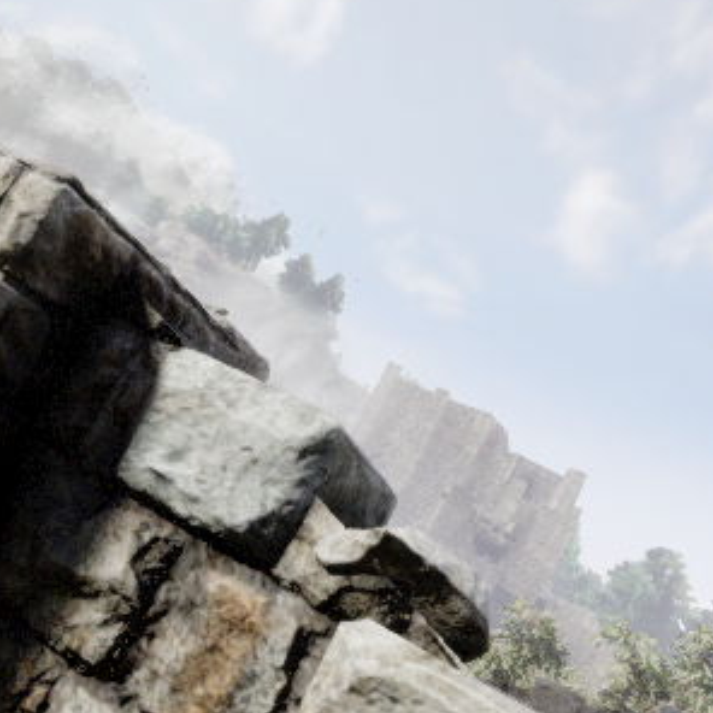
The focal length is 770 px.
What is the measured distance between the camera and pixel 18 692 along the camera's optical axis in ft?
6.76

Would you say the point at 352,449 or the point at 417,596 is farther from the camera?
the point at 352,449

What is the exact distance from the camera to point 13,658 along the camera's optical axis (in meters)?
2.10

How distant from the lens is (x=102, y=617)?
2.08m

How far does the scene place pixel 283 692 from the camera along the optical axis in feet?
6.16

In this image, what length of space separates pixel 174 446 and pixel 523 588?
68.3m

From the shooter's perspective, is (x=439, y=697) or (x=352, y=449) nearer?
(x=439, y=697)

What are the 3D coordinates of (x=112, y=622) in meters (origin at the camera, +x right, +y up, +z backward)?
(-0.69, -0.75, -2.07)

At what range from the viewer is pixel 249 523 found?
6.67 feet

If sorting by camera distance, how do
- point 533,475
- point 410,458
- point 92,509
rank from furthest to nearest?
point 533,475 → point 410,458 → point 92,509

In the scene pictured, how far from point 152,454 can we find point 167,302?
0.79 meters

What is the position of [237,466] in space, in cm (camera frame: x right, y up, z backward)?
(-34, -31, -210)

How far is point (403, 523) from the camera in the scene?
67.5 m

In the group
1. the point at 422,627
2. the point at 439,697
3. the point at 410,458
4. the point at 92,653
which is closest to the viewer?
the point at 439,697

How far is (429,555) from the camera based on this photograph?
2.00m

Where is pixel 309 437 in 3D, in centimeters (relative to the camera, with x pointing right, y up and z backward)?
(-13, -22, -207)

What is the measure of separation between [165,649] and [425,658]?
706 millimetres

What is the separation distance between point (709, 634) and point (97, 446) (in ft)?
53.1

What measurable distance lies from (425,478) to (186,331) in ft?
219

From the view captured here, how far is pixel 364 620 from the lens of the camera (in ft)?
6.17

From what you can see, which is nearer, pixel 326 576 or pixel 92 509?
pixel 326 576

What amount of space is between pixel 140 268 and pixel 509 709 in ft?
5.83

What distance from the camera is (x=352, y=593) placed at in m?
1.93
